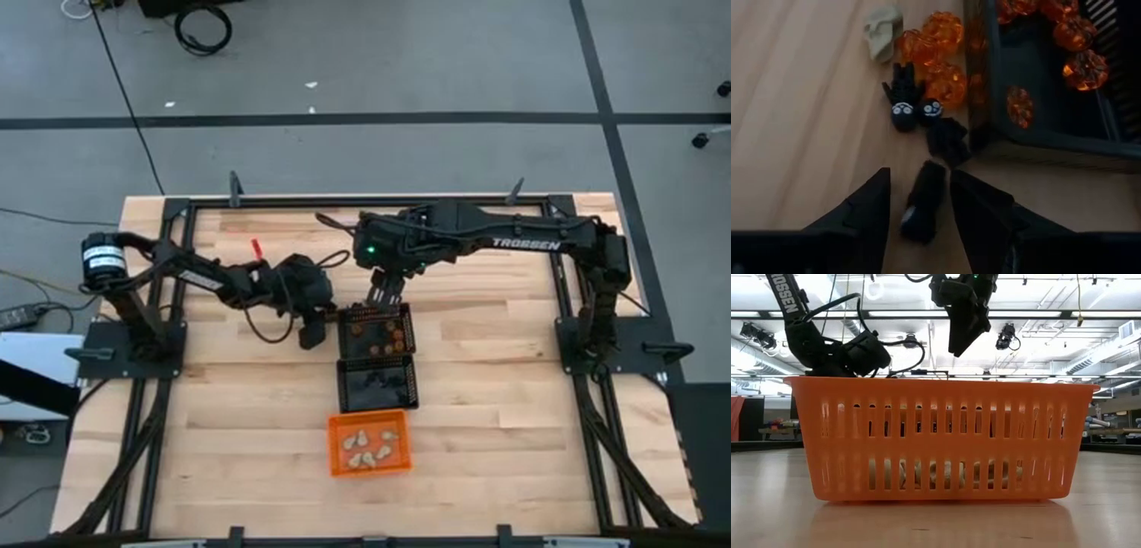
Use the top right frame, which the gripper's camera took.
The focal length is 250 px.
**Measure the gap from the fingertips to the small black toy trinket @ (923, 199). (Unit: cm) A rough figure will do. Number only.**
1

